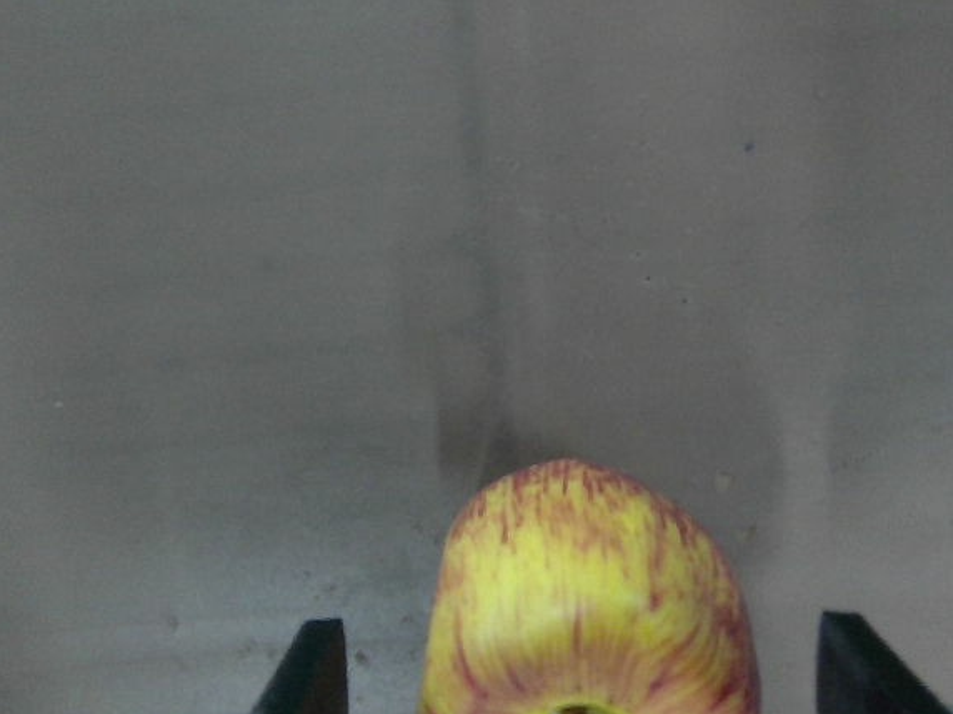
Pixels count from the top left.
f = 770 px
Looking through the camera, the apple at column 588, row 634 is about 12.1 cm away.
